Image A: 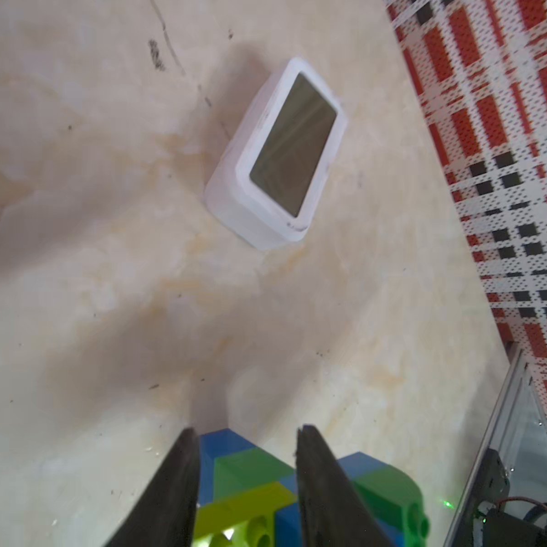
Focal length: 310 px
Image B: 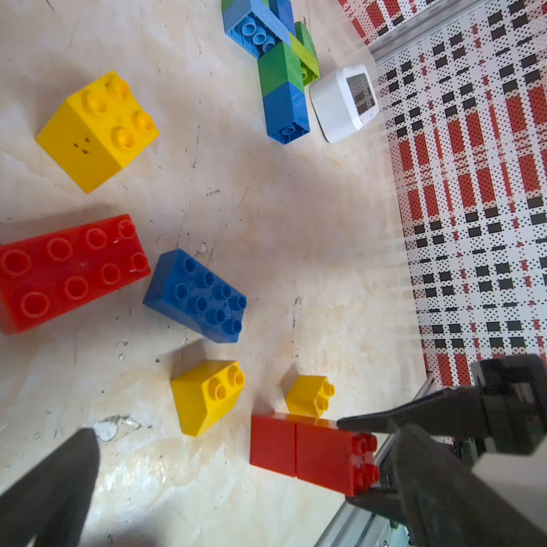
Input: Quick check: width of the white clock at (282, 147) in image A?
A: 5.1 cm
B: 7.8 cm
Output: B
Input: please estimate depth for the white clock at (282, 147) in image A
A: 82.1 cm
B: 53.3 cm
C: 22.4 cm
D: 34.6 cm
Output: C
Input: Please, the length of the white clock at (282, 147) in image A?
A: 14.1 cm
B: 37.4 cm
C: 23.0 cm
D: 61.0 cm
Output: A
